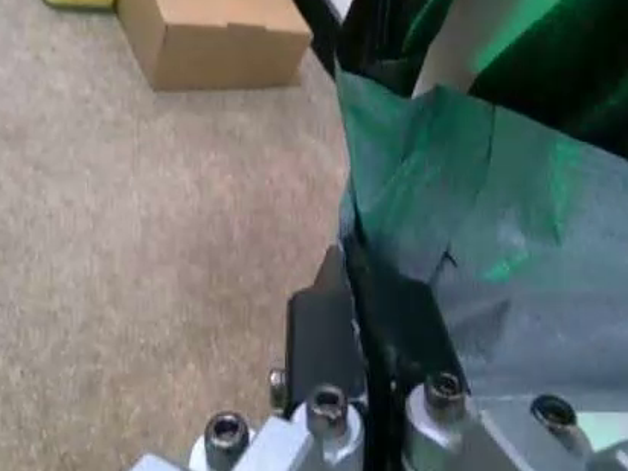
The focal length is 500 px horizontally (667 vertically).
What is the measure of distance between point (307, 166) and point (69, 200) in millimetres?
246

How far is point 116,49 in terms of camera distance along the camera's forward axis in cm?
48.3

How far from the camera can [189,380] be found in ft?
1.117

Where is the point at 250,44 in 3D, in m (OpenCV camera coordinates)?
(-0.067, -0.148, 0.522)

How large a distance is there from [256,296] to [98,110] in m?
0.186

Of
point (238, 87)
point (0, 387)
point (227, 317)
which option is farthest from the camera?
point (238, 87)

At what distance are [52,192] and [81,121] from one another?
0.227ft

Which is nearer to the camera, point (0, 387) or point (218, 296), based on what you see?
point (0, 387)

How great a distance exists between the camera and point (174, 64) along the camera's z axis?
1.561 ft

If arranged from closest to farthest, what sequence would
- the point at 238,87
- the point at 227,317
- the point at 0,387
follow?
the point at 0,387
the point at 227,317
the point at 238,87

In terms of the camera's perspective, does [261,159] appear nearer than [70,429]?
No

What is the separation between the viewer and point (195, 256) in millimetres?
401

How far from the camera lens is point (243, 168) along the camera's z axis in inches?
19.06

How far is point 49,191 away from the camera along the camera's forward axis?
364 mm

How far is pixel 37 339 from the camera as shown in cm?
30.2

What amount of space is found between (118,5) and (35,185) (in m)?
0.201

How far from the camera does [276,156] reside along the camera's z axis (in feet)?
1.704

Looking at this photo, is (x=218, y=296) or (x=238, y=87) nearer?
(x=218, y=296)

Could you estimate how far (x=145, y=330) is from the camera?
34.3 cm

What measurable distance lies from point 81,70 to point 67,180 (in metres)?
0.108

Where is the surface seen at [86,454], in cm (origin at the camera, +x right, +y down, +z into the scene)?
(-13.4, 9.7, 28.1)

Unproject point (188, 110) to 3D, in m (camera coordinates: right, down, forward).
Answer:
(-0.125, -0.092, 0.489)

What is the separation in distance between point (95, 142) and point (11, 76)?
7.8 centimetres
